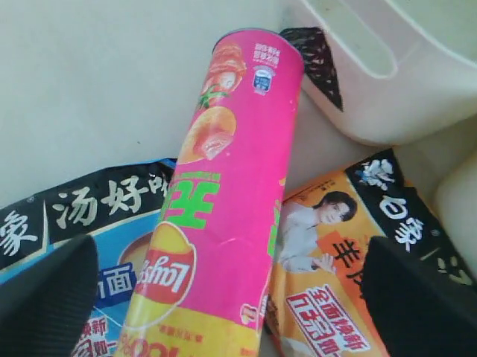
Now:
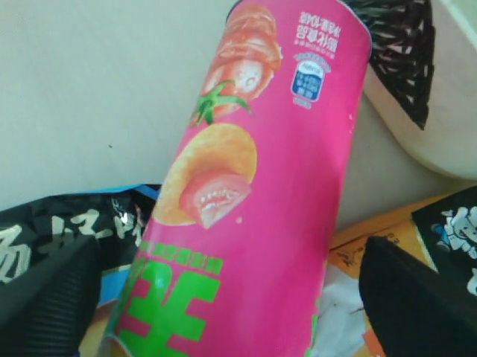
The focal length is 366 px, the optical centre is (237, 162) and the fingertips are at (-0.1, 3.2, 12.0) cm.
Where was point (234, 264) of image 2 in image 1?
[227, 175]
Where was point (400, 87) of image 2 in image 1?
[324, 86]
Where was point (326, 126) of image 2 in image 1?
[275, 103]
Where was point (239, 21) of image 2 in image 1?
[220, 51]
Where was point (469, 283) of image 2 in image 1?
[380, 203]
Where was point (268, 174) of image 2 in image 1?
[244, 127]
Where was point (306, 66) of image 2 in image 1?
[260, 72]
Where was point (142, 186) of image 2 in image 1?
[165, 159]
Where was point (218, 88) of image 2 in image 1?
[210, 89]
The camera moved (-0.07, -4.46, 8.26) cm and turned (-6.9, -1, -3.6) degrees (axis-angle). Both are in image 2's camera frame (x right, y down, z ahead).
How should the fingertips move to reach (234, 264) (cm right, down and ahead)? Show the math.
In image 1: (227, 175)
Lens distortion: small
With the camera's turn undone = (227, 175) rotated by (6.9, 1, 3.6) degrees = (234, 130)
Disparity in y = 130 - 264 = -134 px
Pixels from centre = 130 - 162 = -32 px
Depth = (focal length · move down - pixels from centre · move ahead) / disparity = (366 · (-4.46) - (-32) · 8.26) / (-134) = (-1632.36 - (-264.32)) / (-134) = -1368.04 / (-134) = 10.2 cm
Right of the camera = (x - centre x) · depth / focal length = (234 - 237) · 10.2 / 366 = -0.1 cm
Down from the camera = (y - centre y) · depth / focal length = (264 - 162) · 10.2 / 366 = 2.8 cm
From the fingertips = (right, down, depth) - fingertips = (-0.1, 2.8, 10.2) - (-0.1, 3.2, 12.0) = (0.0, -0.4, -1.8) cm
Would closing now pinch that exact spot? yes
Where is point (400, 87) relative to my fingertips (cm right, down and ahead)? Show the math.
In image 1: (324, 86)
Lens distortion: small
With the camera's turn undone = (324, 86) rotated by (6.9, 1, 3.6) degrees = (340, 44)
Disparity in x = 340 - 400 = -60 px
Pixels from centre = 340 - 237 = 103 px
Depth = (focal length · move right - pixels from centre · move ahead) / disparity = (366 · (-0.07) - 103 · 8.26) / (-60) = (-25.62 - 850.78) / (-60) = -876.4 / (-60) = 14.6 cm
Right of the camera = (x - centre x) · depth / focal length = (400 - 237) · 14.6 / 366 = 6.5 cm
Down from the camera = (y - centre y) · depth / focal length = (87 - 162) · 14.6 / 366 = -3.0 cm
From the fingertips = (right, down, depth) - fingertips = (6.5, -3.0, 14.6) - (-0.1, 3.2, 12.0) = (6.6, -6.2, 2.6) cm
Would closing now pinch that exact spot? no
